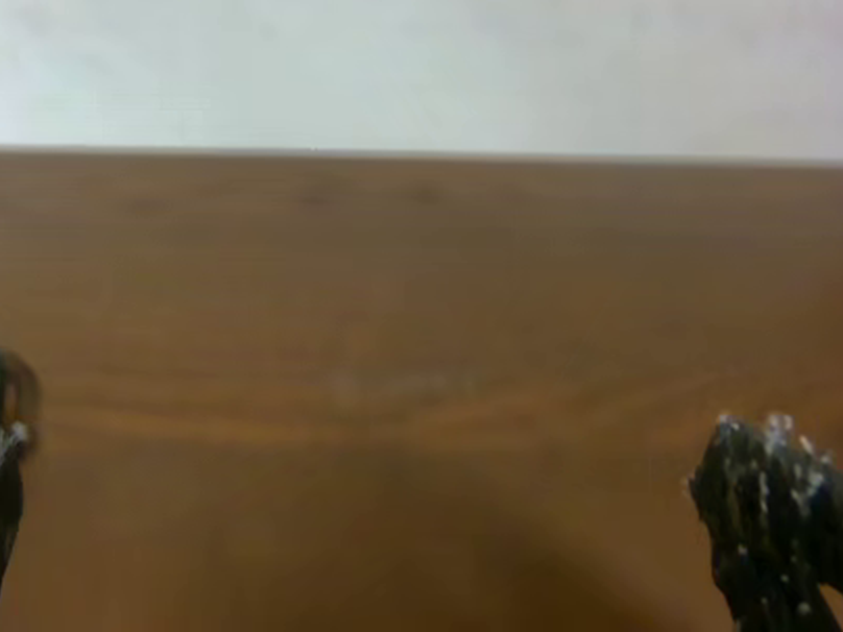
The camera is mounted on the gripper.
To center on the wooden side board at (397,363), the arm must translate right.
